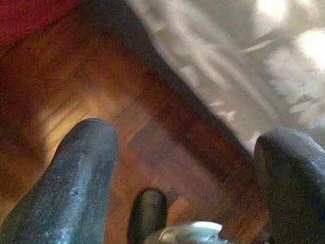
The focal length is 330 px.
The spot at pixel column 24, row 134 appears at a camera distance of 64.6 cm.
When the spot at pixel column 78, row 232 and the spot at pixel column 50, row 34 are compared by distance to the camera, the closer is the spot at pixel column 78, row 232.
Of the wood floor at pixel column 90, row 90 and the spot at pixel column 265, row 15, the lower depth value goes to the spot at pixel column 265, row 15.
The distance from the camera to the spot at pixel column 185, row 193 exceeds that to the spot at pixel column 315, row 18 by 38.7 cm.
